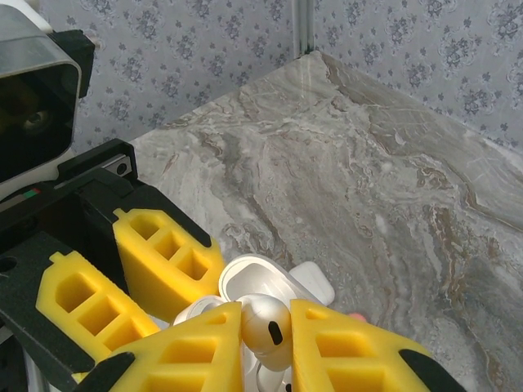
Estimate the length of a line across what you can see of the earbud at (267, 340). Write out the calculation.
Actual size ≈ 2.1 cm
Edges: (262, 294), (271, 370)
Size in the image = √((271 − 262)² + (370 − 294)²) = 77 px
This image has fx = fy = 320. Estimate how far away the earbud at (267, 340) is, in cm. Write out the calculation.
Distance from the camera = focal length × actual size / size in the image = 320 × 2.1 / 77 = 8.7 cm
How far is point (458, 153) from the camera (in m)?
0.509
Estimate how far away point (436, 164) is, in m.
0.499
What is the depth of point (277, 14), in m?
0.727
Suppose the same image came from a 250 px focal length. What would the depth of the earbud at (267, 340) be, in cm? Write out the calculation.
Distance from the camera = focal length × actual size / size in the image = 250 × 2.1 / 77 = 6.8 cm
